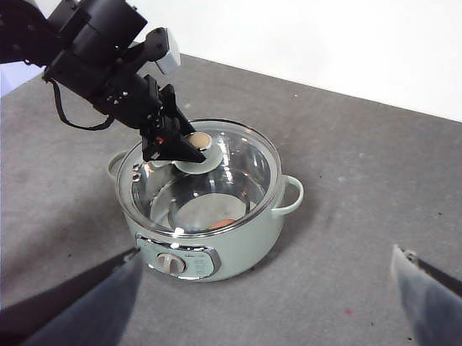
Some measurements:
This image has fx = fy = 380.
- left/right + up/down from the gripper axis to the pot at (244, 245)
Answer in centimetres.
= left: 4.2, down: 19.8
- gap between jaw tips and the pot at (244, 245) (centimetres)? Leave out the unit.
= 40.0
